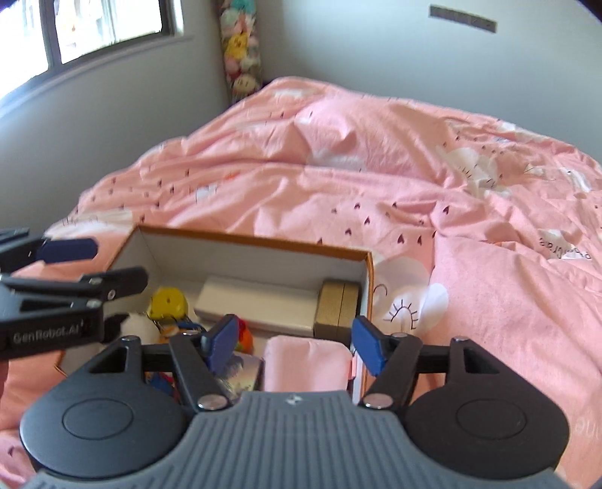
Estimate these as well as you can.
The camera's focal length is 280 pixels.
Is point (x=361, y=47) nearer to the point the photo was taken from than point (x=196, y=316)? No.
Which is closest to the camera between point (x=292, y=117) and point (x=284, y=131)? Point (x=284, y=131).
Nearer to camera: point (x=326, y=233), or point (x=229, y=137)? Point (x=326, y=233).
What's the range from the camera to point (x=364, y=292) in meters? 0.290 m.
